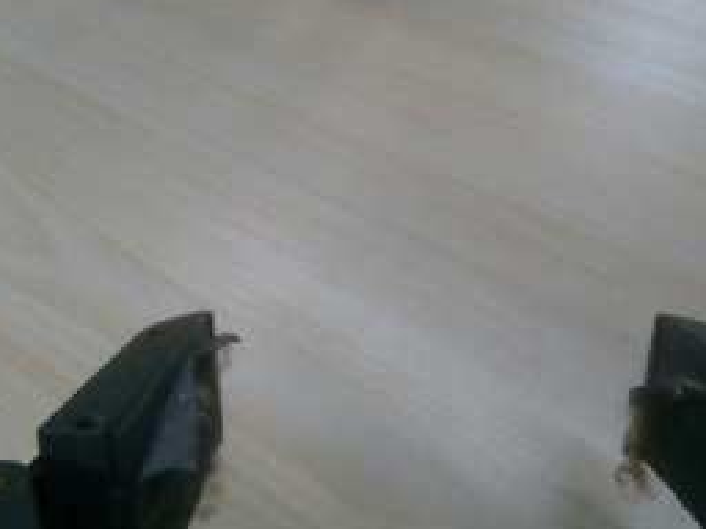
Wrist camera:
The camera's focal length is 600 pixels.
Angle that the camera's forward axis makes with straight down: 32 deg
